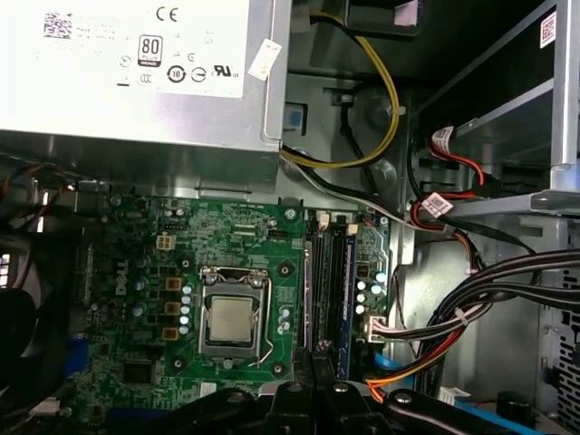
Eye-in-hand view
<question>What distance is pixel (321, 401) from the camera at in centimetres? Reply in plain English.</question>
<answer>About 10.7 centimeters from the camera.</answer>
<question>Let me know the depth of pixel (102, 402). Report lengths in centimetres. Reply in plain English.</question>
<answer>Around 26.4 centimeters.</answer>
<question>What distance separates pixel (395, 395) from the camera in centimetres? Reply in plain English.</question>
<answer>10.7 centimeters.</answer>
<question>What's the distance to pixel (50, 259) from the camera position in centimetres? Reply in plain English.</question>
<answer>Roughly 20.2 centimeters.</answer>
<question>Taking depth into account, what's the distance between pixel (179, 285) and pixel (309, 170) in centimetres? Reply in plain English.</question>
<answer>~12.7 centimeters</answer>
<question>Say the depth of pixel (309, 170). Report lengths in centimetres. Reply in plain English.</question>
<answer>It's about 26.6 centimeters away.</answer>
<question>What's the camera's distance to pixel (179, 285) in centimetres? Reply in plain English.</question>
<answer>Approximately 26.2 centimeters.</answer>
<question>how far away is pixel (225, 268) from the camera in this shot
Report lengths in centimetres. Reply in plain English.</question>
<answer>26.9 centimeters or so.</answer>
